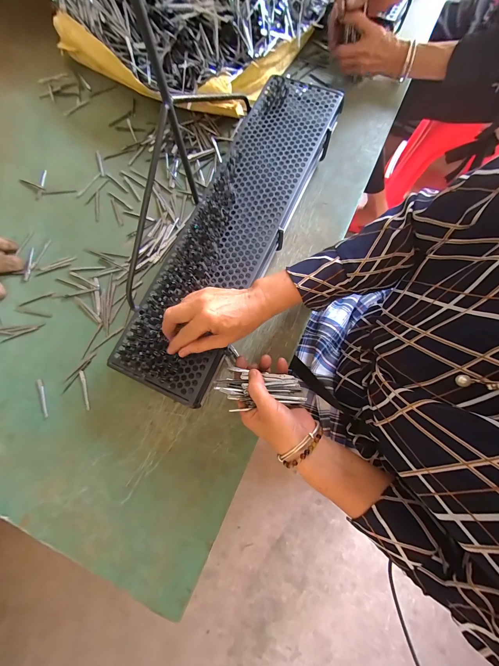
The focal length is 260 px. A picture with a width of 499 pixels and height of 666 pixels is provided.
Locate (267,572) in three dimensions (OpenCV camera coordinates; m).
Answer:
(0.062, 0.815, 0.898)

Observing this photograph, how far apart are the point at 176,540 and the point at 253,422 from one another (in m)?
0.22

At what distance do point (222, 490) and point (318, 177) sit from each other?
0.59 m

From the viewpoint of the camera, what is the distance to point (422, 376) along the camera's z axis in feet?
0.83

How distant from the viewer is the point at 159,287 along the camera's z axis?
0.39m

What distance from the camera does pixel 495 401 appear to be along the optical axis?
7.77 inches

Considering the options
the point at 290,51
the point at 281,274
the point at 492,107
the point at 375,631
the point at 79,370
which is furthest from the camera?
the point at 375,631

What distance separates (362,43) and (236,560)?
4.674 ft

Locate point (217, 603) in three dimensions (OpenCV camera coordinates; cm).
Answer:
(-10.8, 90.3, 87.9)

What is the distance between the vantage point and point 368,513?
28.4cm

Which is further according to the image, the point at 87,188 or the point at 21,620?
the point at 21,620

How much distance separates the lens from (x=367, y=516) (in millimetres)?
284

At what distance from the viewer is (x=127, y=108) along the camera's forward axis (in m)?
0.58

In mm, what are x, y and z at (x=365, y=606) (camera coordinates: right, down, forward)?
(384, 903, 871)

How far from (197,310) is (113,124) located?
1.838ft

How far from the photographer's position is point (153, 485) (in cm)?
39.9

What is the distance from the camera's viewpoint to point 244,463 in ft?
1.33

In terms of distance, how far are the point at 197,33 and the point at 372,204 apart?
2.753 ft

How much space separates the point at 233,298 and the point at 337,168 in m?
0.42

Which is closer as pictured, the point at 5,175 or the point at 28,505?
the point at 28,505

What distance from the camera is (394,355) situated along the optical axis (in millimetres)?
287

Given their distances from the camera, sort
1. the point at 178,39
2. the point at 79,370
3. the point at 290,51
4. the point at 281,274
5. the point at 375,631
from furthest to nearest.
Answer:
the point at 375,631 > the point at 290,51 > the point at 178,39 > the point at 79,370 > the point at 281,274

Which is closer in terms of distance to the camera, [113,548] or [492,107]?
[113,548]
